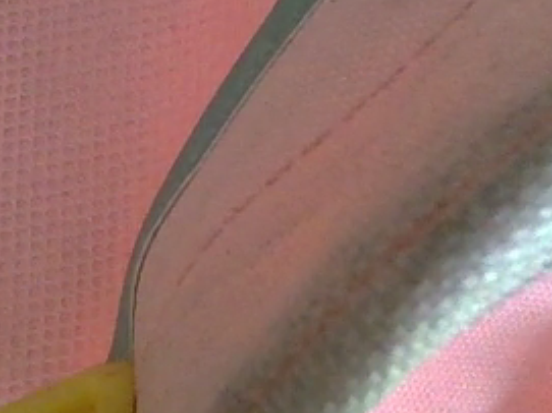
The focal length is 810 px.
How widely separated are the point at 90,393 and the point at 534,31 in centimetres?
5.4

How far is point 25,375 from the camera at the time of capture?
126 millimetres

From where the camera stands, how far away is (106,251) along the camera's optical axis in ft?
0.430

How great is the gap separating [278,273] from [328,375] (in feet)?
0.037

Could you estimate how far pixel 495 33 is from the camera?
6.8cm

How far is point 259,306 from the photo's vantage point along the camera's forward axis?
6.4cm

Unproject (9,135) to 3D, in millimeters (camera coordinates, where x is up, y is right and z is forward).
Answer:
(11, -43, 124)

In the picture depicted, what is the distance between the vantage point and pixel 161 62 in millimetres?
134

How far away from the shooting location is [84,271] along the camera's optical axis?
5.10 inches

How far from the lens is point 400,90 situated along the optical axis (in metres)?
0.070

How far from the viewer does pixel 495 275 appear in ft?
0.185

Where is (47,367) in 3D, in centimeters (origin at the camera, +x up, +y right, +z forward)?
(-2.6, -3.6, 12.7)

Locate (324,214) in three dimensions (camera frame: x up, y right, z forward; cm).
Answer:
(-0.1, 0.4, 6.6)

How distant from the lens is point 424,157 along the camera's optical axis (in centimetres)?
6.3
